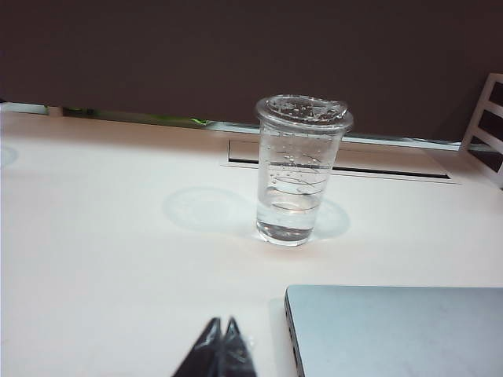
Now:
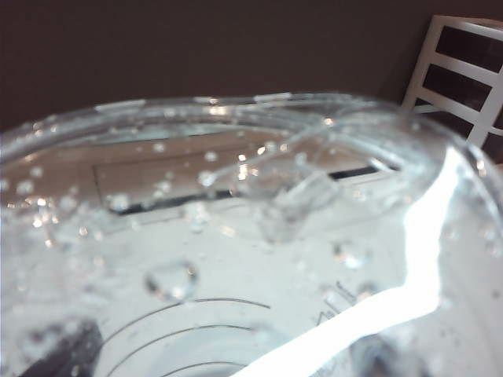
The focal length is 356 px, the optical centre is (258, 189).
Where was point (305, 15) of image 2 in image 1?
[376, 67]
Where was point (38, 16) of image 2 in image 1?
[222, 58]
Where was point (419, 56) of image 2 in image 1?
[477, 103]
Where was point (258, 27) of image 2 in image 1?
[343, 72]
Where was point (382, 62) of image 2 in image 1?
[442, 104]
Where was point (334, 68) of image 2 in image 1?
[399, 104]
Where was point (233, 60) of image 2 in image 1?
[324, 91]
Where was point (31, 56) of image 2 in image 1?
[214, 78]
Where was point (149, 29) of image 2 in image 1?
[276, 69]
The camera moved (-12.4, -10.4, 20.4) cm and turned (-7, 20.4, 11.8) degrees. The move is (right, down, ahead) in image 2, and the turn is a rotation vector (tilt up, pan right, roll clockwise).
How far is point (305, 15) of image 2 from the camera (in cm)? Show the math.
In image 1: (376, 67)
Lens distortion: small
With the camera's turn undone = (376, 67) rotated by (7, -20.4, -11.8) degrees = (217, 13)
Parallax in x = 217 - 305 = -88 px
Pixels from centre = 217 - 258 = -41 px
Depth = (focal length × move right - pixels from centre × move ahead) / parallax = (356 × (-12.4) - (-41) × 20.4) / (-88) = (-4414.4 - (-836.4)) / (-88) = -3578 / (-88) = 40.7 cm
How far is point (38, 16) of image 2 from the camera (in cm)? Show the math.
In image 1: (222, 58)
Lens distortion: small
With the camera's turn undone = (222, 58) rotated by (7, -20.4, -11.8) degrees = (39, 12)
Parallax in y = 12 - 16 = -4 px, too small to triangulate
Depth ≈ 30.8 cm
